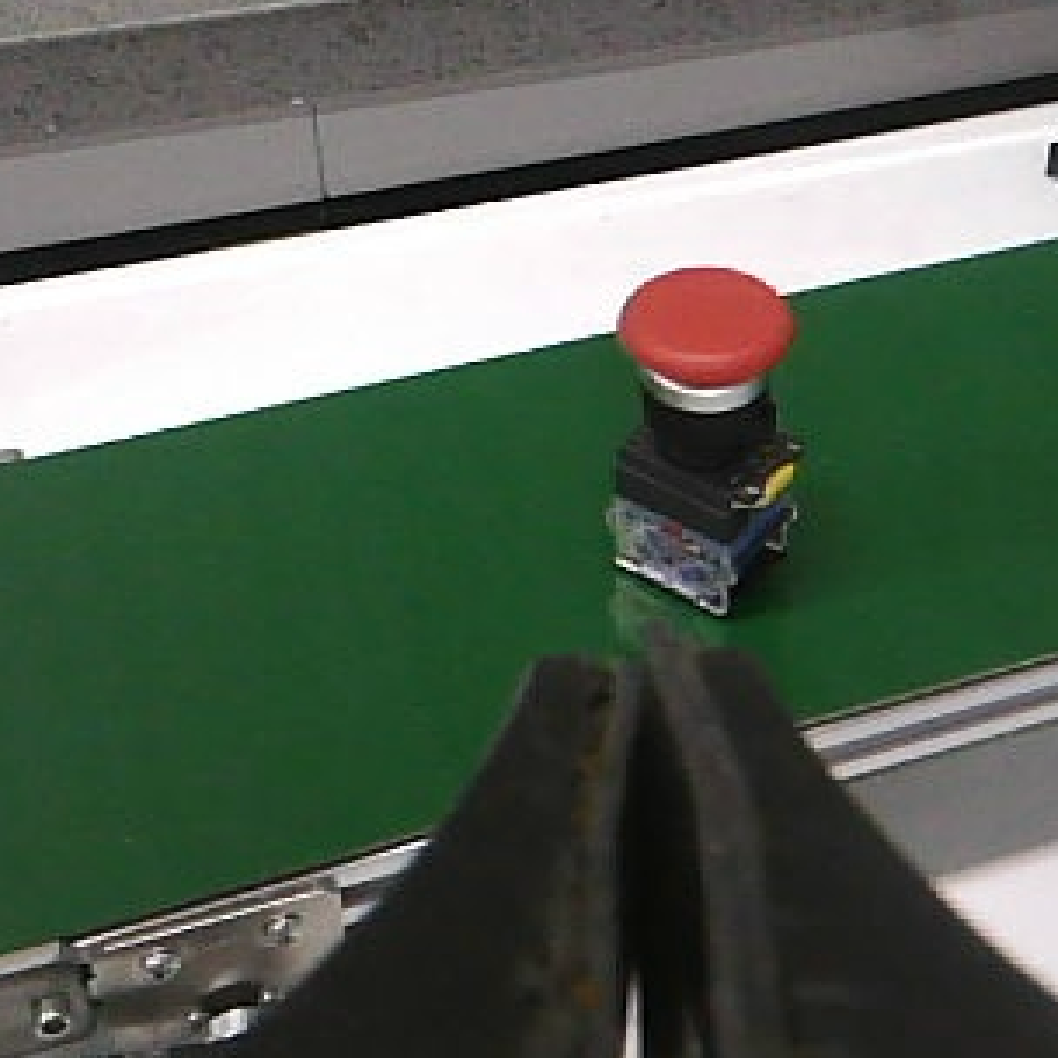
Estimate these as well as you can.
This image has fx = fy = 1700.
Estimate the camera's range to the red button near (708,328). [metres]
~0.357 m
Does the red button near (708,328) measure less than 0.06 m from side to side? Return a boolean.
True
